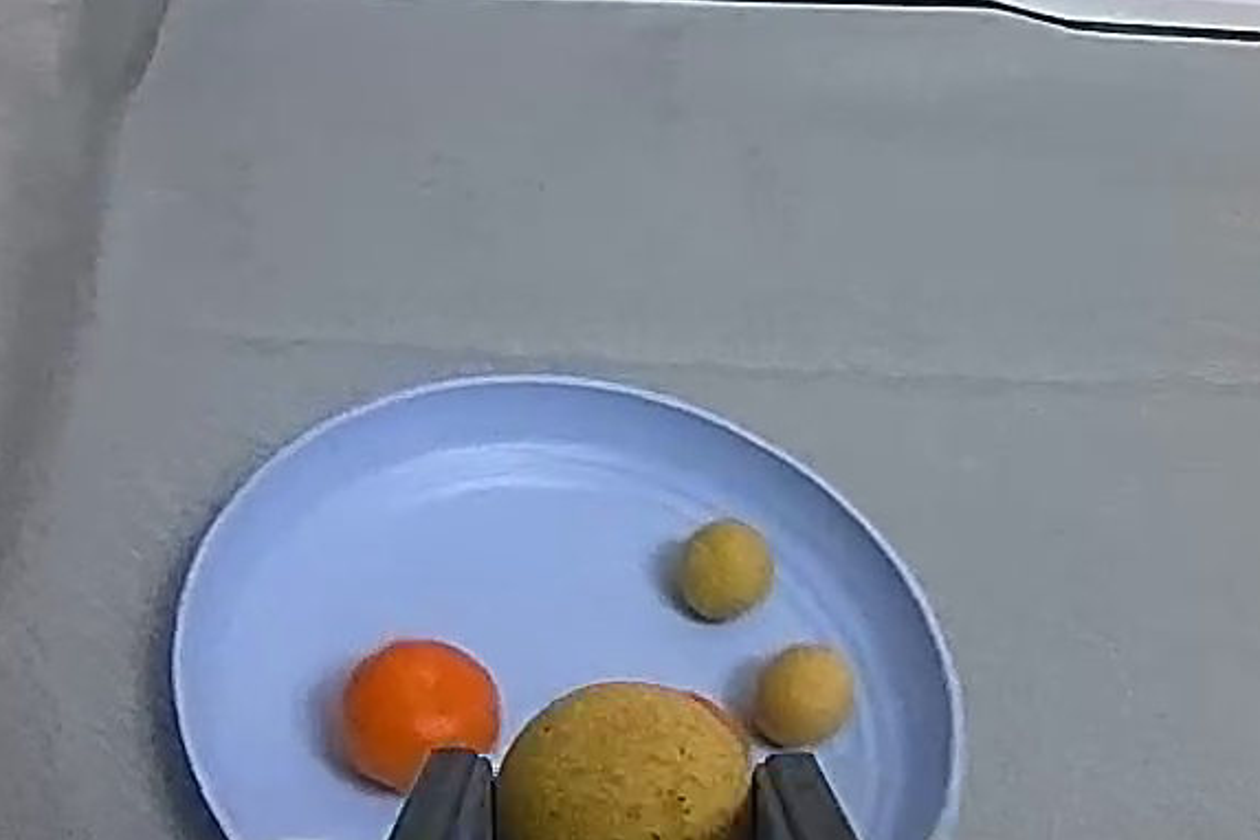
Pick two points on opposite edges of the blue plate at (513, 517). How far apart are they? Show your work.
Physical size ≈ 19.7 cm
Edge pixels: (179, 612), (933, 618)
Apparent size = √((933 − 179)² + (618 − 612)²) = 754 px
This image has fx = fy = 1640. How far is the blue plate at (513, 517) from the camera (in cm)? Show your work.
Distance from the camera = focal length × physical size ÷ apparent size = 1640 × 19.7 ÷ 754 = 42.8 cm
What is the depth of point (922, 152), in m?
0.62
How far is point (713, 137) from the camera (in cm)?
60.7
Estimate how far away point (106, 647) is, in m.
0.39
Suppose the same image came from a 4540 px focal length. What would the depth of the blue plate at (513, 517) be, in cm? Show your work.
Distance from the camera = focal length × physical size ÷ apparent size = 4540 × 19.7 ÷ 754 = 118.6 cm
